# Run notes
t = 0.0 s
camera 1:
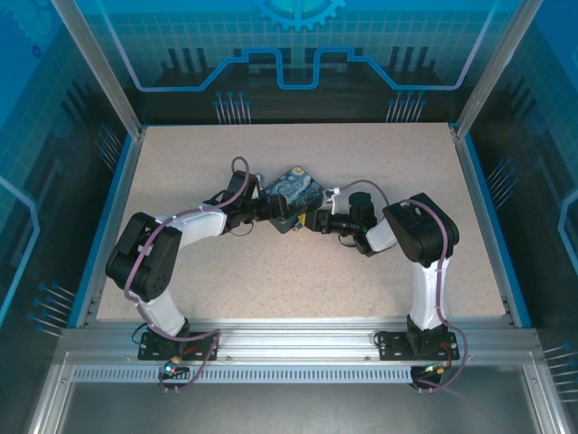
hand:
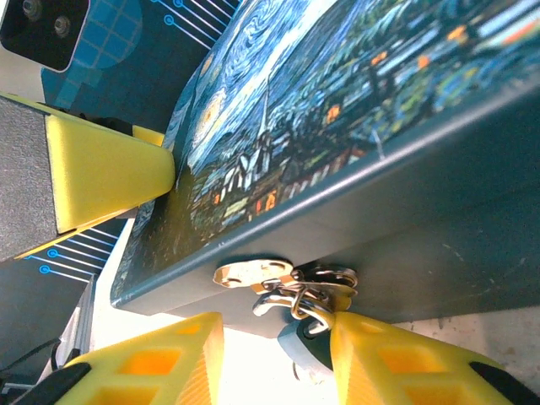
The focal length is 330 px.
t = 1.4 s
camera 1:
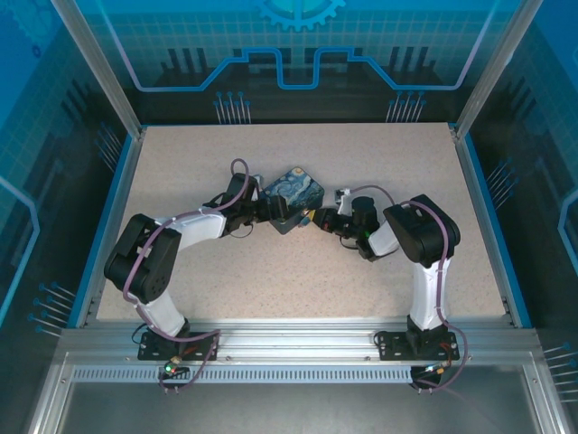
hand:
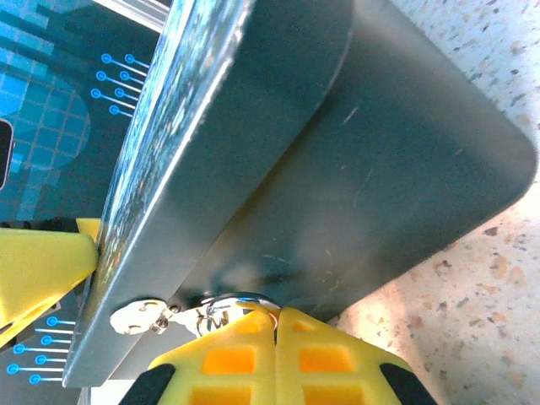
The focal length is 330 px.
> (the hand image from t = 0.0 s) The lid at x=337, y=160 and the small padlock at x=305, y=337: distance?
~0.077 m
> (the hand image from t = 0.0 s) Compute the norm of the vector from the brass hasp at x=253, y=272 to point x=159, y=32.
~0.675 m
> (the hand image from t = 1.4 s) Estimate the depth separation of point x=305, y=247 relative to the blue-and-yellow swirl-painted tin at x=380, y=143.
~0.023 m
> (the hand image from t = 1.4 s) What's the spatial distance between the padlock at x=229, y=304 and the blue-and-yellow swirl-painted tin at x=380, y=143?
~0.061 m
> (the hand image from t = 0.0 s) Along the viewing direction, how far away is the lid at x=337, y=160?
~0.046 m
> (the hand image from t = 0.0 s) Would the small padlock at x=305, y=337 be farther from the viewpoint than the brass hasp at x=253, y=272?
yep
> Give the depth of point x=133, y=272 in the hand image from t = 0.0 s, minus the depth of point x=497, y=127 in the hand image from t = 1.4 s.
0.047 m
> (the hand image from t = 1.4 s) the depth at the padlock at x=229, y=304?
~0.093 m
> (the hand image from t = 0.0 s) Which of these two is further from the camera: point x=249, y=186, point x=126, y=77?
point x=126, y=77
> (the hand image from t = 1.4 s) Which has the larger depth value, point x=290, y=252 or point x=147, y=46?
point x=147, y=46
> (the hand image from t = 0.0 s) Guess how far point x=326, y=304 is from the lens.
~0.085 m
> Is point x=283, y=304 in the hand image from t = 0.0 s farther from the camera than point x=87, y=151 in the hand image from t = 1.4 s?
nope
